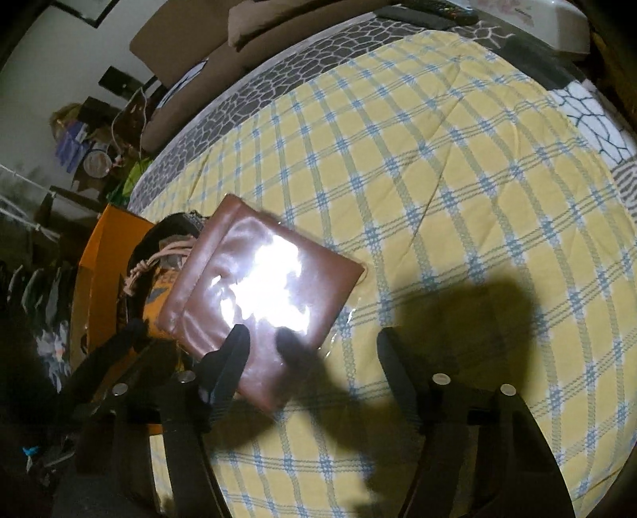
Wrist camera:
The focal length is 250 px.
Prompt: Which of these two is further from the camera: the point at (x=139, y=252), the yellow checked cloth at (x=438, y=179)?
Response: point at (x=139, y=252)

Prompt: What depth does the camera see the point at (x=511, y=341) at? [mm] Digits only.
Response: 94

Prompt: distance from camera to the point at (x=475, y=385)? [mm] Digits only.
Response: 97

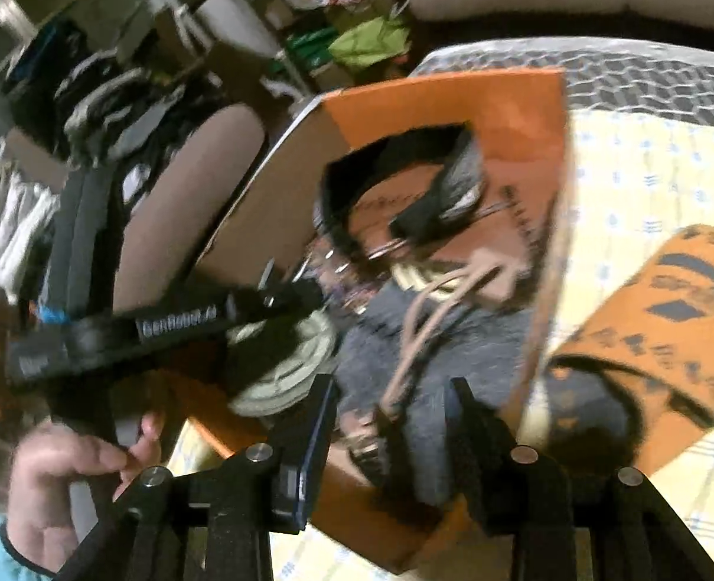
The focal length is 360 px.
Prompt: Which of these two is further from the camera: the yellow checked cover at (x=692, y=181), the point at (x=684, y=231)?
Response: yellow checked cover at (x=692, y=181)

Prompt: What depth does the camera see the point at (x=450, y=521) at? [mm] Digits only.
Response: 108

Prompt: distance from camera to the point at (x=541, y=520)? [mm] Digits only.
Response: 52

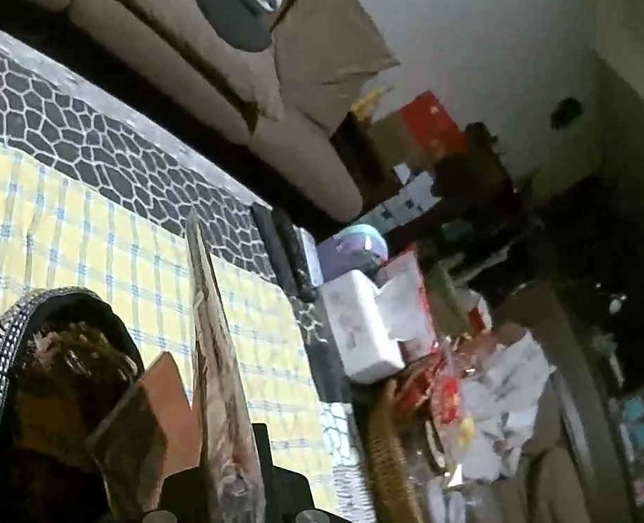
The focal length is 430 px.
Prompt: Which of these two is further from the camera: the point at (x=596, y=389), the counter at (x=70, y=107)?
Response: point at (x=596, y=389)

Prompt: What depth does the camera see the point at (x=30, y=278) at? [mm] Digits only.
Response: 266

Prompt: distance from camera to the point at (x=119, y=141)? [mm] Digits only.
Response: 471

